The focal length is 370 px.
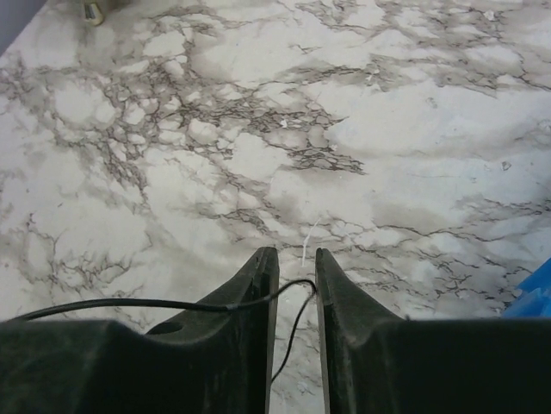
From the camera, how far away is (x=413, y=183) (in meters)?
0.28

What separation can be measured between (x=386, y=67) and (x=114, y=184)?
11.13 inches

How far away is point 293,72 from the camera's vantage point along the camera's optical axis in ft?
1.19

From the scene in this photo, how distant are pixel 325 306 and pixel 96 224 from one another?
1.092ft

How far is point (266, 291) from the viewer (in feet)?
0.40

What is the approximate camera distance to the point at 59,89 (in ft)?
1.56

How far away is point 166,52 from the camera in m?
0.44

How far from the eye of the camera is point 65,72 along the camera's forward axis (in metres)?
0.48

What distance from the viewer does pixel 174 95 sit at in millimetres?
404

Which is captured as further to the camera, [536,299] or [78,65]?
[78,65]

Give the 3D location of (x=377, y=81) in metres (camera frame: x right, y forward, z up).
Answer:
(0.091, 0.325, 0.111)

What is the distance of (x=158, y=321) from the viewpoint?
0.31 meters

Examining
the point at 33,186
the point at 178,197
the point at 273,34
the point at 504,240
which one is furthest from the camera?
the point at 33,186

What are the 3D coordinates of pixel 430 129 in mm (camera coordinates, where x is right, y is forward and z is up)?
(125, 290, 62)

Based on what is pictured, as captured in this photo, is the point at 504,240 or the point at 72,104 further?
the point at 72,104

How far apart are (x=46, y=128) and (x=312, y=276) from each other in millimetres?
369

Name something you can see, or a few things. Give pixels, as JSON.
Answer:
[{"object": "thin black cable", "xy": [114, 304]}]

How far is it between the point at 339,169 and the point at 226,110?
13.5cm
